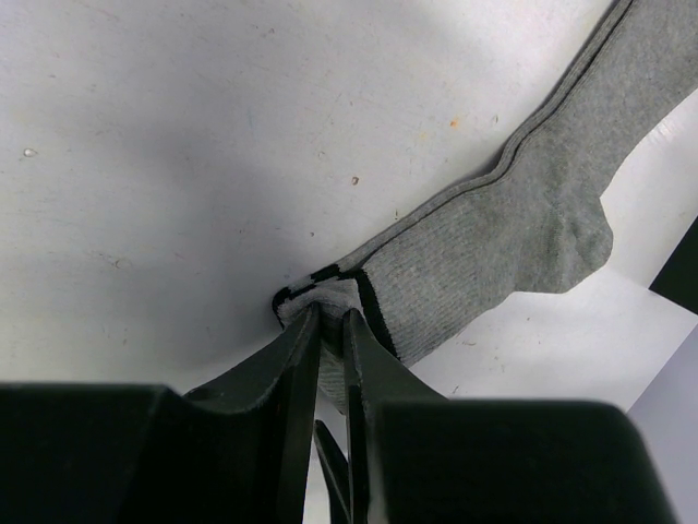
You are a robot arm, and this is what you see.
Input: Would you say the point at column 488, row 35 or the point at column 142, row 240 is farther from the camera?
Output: The point at column 488, row 35.
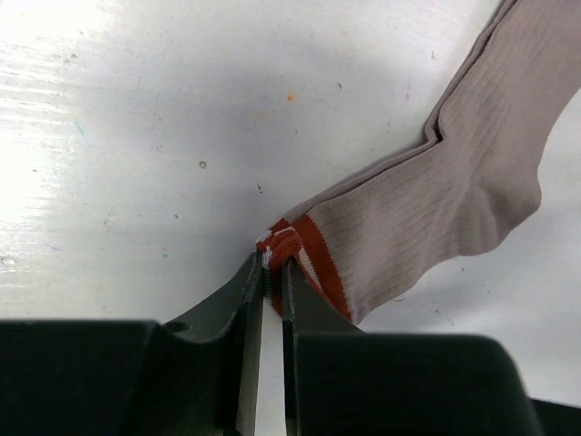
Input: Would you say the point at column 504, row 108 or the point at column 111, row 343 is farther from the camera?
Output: The point at column 504, row 108.
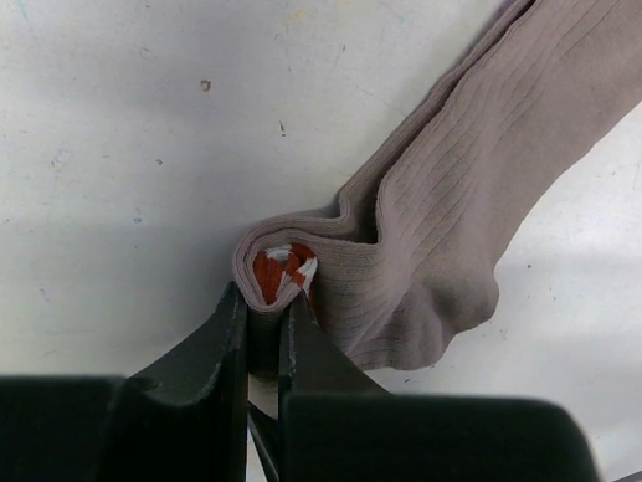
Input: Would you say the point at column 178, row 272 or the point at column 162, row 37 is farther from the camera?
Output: The point at column 178, row 272.
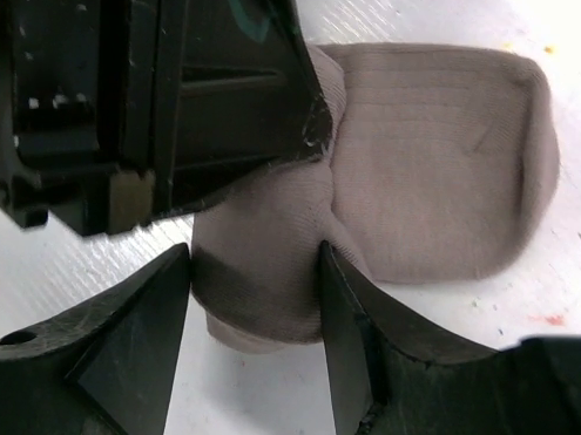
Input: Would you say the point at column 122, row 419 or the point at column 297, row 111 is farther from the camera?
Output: The point at column 297, row 111.
